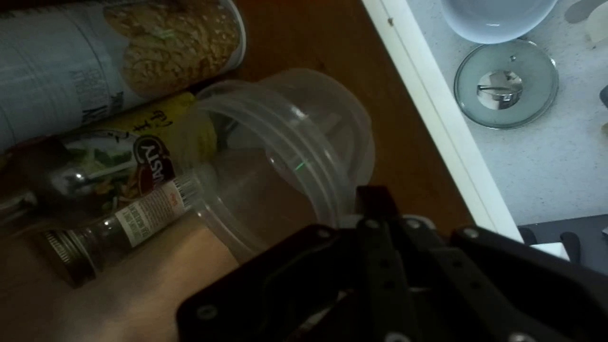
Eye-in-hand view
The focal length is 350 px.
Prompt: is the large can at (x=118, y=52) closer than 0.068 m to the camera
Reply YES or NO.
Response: NO

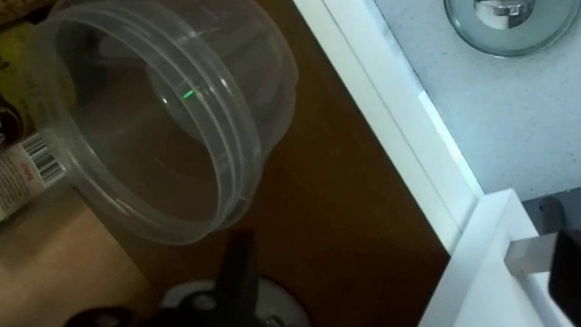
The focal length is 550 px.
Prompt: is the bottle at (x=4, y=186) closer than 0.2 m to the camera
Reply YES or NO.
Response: NO

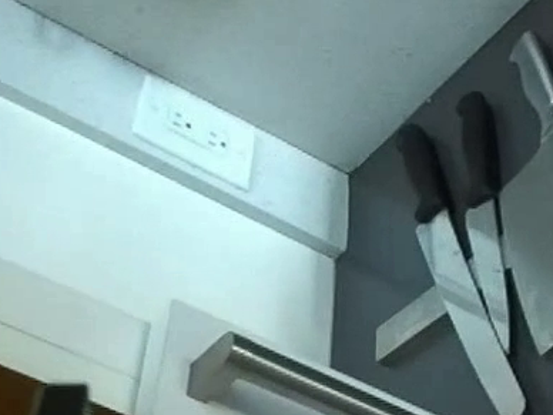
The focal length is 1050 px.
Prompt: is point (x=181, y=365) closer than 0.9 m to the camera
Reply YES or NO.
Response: YES

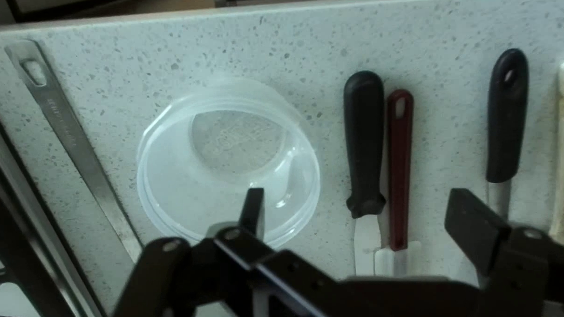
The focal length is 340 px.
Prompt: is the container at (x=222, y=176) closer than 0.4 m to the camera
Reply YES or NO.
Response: YES

